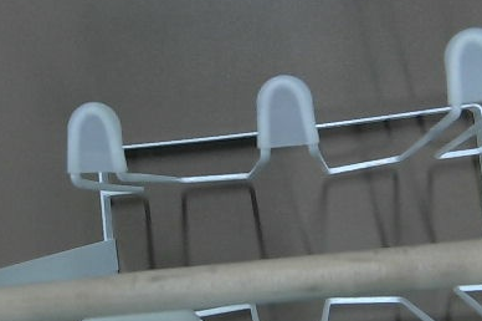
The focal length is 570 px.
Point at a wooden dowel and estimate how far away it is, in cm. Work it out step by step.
Position in the image: (395, 270)
Opposite edges: (298, 257), (301, 299)
Span in pixels = sqrt((301 - 298)^2 + (299 - 257)^2) = 42 px
True span ≈ 1.3 cm
Depth = focal length * true span / span in pixels = 570 * 1.3 / 42 = 17.6 cm
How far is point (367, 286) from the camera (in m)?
0.174
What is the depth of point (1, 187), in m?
0.368
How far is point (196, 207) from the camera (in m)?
0.352
